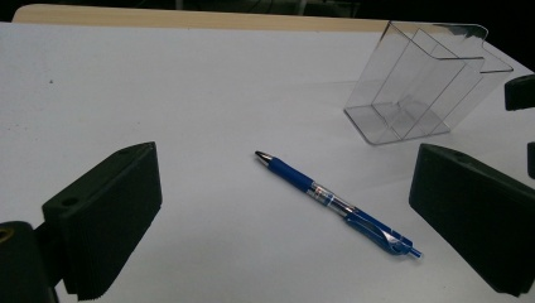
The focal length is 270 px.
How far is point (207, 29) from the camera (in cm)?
37.3
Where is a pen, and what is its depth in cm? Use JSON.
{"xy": [394, 243], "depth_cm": 20.7}
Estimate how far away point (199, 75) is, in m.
0.304
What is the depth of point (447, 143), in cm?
31.5
